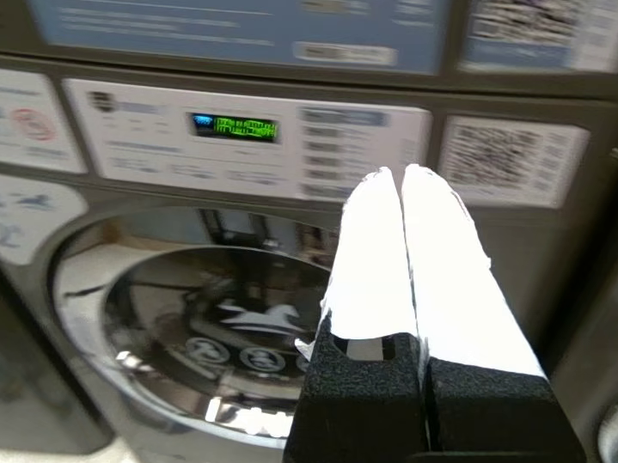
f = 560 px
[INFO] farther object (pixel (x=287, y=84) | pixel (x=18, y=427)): pixel (x=18, y=427)
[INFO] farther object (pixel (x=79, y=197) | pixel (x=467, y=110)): pixel (x=79, y=197)
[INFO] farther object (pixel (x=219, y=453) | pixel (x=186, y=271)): pixel (x=219, y=453)
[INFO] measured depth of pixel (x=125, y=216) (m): 0.556
